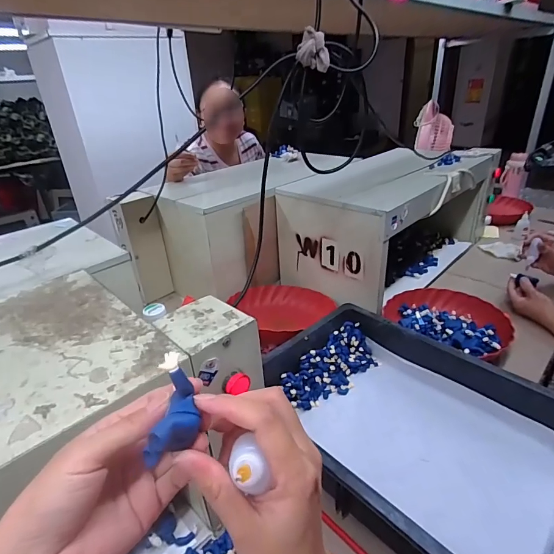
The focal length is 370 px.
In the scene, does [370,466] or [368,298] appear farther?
[368,298]

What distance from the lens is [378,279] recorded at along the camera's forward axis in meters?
0.760

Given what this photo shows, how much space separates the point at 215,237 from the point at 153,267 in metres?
0.246

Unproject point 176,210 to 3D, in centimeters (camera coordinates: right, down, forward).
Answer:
(-23.3, -15.4, 85.2)

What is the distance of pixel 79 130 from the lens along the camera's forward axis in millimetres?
1738

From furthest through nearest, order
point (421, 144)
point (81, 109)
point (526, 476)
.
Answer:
point (81, 109) > point (421, 144) > point (526, 476)

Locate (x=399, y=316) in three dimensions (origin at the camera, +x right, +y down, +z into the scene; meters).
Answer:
(0.276, 0.090, 0.832)

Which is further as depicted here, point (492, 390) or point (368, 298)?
point (368, 298)

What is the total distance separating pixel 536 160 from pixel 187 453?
0.832 m

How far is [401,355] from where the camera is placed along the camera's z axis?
0.683 m

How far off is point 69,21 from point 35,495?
189.9 centimetres

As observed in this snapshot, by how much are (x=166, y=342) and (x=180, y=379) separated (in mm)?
170

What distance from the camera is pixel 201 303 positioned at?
430 mm

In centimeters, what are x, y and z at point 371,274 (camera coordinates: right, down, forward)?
(19.6, -0.6, 76.9)

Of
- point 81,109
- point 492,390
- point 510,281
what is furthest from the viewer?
point 81,109

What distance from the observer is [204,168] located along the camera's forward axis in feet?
4.433

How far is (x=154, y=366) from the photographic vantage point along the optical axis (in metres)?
0.340

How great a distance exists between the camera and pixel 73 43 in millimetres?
1548

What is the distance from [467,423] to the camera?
0.556 m

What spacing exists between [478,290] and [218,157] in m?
0.987

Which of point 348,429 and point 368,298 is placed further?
point 368,298

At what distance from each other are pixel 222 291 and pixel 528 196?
1.381 metres

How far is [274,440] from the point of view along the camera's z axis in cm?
19.7
